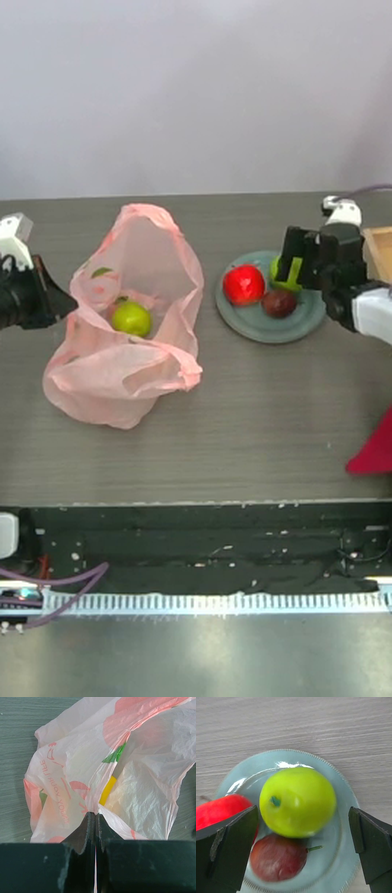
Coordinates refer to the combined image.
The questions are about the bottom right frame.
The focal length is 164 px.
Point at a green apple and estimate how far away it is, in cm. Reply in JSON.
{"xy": [297, 801], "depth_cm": 14.8}
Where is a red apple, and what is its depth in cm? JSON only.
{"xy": [212, 811], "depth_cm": 16.2}
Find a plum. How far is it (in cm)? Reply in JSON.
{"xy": [279, 857], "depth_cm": 16.4}
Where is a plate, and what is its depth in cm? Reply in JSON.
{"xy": [348, 797], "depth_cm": 20.0}
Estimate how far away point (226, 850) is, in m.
0.09
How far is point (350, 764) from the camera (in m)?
0.22
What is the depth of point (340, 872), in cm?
19.1
